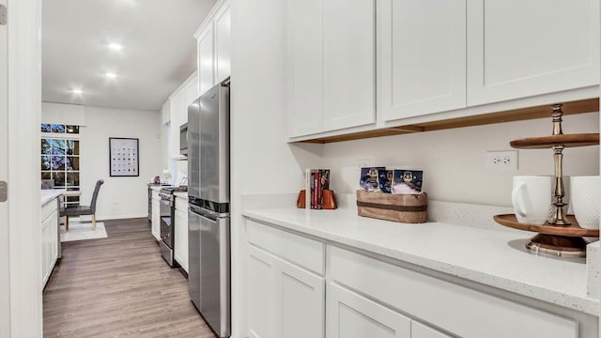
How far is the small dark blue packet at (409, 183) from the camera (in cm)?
154.3
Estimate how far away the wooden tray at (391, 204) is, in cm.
152.9
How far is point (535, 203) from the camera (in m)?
0.99
